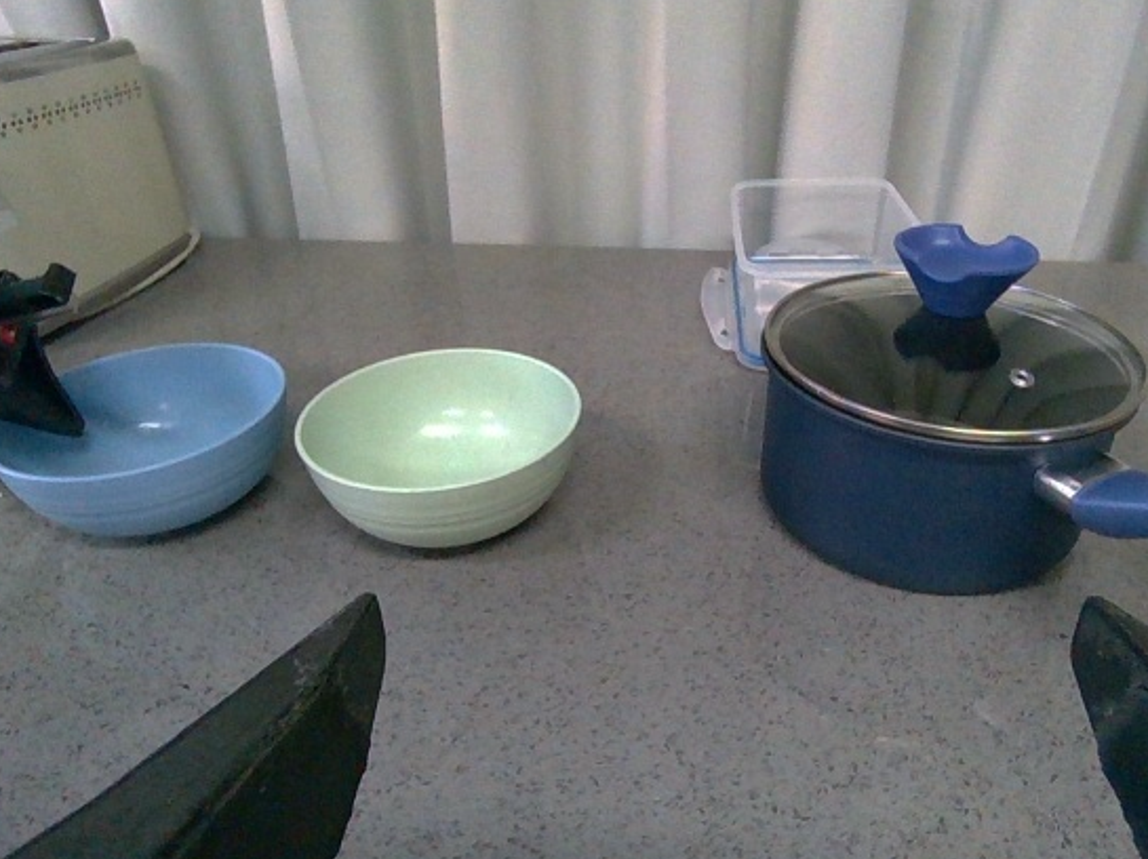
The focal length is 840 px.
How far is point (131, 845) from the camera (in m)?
0.062
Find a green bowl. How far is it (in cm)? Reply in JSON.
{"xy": [439, 449], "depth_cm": 45.8}
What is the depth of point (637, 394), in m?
0.535
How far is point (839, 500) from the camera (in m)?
0.371
